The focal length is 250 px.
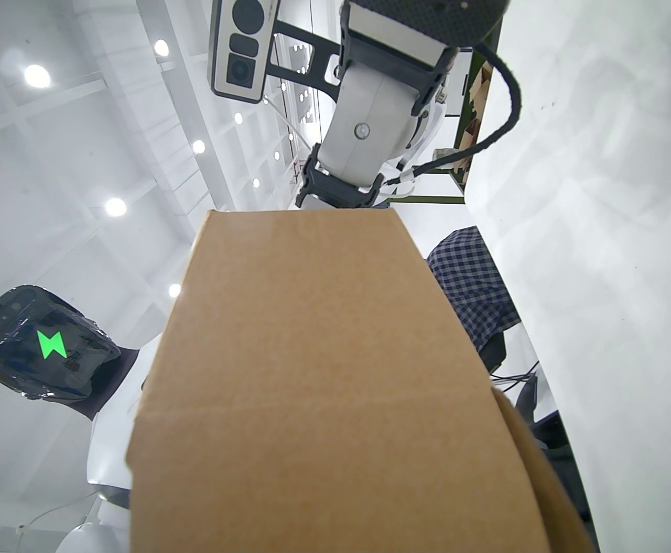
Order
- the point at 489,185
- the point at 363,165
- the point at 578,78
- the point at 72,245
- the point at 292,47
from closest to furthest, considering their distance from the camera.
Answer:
the point at 363,165
the point at 578,78
the point at 489,185
the point at 72,245
the point at 292,47

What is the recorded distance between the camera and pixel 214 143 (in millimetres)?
4337

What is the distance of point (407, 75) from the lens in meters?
0.102

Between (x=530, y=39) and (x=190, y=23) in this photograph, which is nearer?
(x=530, y=39)

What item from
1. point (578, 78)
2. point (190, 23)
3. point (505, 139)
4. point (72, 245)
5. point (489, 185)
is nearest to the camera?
point (578, 78)

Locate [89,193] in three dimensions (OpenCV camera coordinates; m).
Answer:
(-3.302, -0.946, 3.212)

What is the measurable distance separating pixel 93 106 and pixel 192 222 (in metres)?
2.064

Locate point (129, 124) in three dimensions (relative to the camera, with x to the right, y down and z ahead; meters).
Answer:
(-2.993, -2.051, 3.511)

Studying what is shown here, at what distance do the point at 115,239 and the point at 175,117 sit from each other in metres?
2.220

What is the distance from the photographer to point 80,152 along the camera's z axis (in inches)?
120.81

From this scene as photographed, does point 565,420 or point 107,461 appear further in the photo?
point 107,461

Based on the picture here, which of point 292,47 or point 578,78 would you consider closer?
point 578,78

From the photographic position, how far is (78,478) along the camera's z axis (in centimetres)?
266.4

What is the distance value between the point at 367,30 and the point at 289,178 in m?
7.030

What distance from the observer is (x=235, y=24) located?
132mm

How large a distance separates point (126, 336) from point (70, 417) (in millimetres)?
1196

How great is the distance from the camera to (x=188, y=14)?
3.680m

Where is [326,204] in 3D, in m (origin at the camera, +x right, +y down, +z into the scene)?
(-0.002, -0.036, 0.154)

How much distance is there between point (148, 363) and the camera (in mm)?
364

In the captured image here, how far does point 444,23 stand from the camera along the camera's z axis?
0.073 metres

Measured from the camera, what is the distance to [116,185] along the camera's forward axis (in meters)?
3.506

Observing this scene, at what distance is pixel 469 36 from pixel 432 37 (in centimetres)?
1.2

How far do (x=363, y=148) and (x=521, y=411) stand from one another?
0.882 metres
